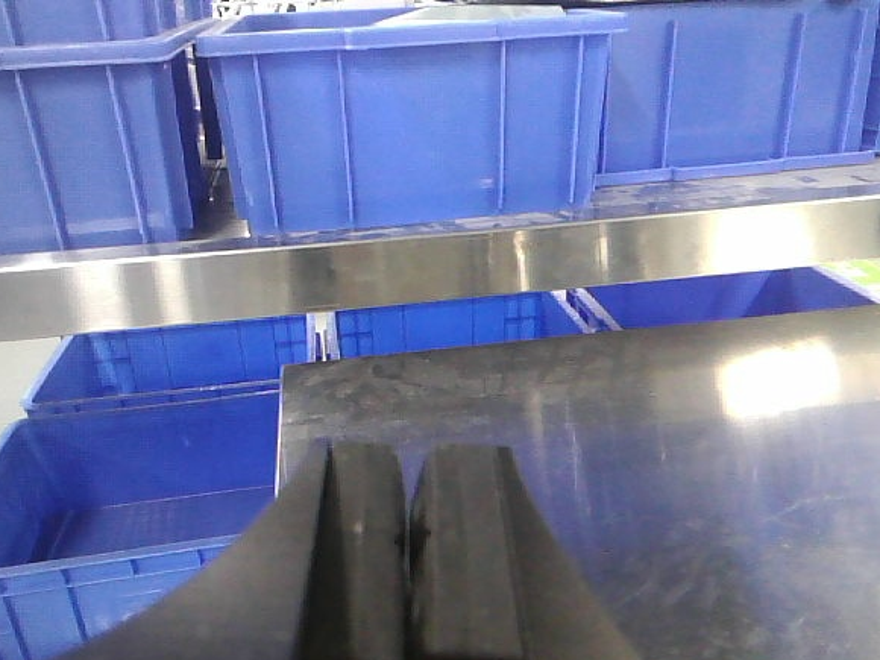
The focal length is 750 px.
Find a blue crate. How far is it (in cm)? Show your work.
Position in the image: (357, 125)
Endpoints: (222, 127), (600, 104)
Apparent size = √((600 - 222)² + (127 - 104)²) = 379 px
Real size ≈ 32.5 cm
Depth = focal length · real size / apparent size = 750 · 32.5 / 379 = 64.3 cm
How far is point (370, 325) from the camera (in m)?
1.30
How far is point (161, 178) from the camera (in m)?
0.63
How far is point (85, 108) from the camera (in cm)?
58.7
